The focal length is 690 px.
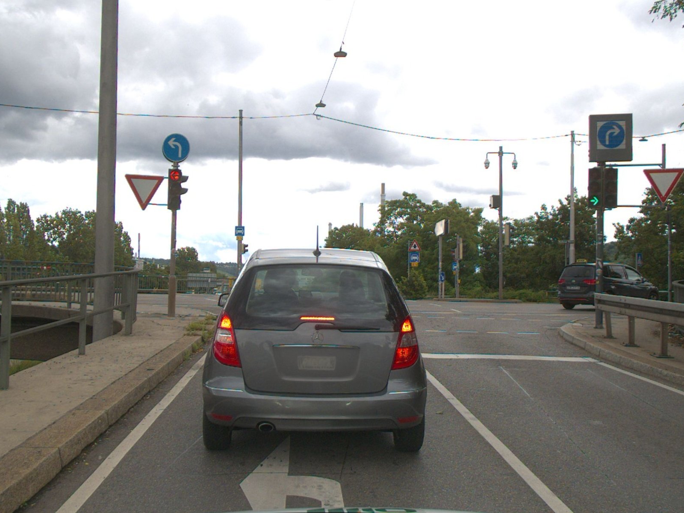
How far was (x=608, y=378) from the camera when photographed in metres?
9.43

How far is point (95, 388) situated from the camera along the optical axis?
22.3 ft

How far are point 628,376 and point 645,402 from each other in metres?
1.86

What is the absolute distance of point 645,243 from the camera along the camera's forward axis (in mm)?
46412

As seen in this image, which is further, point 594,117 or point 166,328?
point 594,117

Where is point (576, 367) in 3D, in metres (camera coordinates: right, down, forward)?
(3.49, 1.57, 10.37)

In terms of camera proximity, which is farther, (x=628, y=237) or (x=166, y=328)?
(x=628, y=237)

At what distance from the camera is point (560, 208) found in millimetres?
50077

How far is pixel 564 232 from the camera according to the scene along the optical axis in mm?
49487

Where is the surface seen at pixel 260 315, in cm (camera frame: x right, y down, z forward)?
(-62, 43, 527)

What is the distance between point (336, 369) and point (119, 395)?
2.49 m

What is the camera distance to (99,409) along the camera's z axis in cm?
593

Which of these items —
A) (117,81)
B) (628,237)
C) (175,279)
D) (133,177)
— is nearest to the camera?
(117,81)

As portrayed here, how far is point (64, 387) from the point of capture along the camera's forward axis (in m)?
6.86

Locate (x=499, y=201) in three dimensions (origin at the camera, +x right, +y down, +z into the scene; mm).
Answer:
(6699, -2227, 29517)

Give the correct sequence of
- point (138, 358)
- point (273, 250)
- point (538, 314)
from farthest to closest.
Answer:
point (538, 314) → point (138, 358) → point (273, 250)

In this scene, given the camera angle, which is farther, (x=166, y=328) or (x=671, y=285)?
(x=671, y=285)

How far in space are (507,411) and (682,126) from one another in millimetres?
16960

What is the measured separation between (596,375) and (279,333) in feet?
20.2

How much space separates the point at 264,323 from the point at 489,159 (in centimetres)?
2595

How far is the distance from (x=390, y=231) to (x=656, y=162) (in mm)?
59607

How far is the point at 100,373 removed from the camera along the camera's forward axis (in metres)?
7.62

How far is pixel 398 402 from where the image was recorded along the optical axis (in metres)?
5.07
